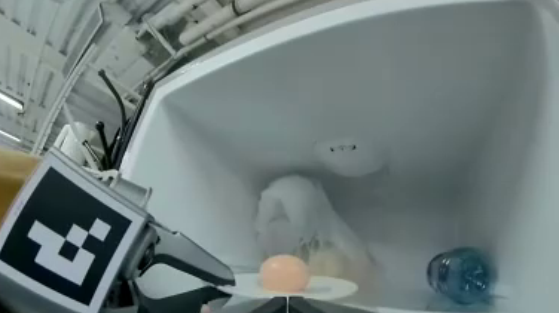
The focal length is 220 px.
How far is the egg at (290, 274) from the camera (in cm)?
23.3
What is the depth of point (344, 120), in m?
0.270
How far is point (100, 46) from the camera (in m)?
1.346
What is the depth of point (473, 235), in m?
0.315
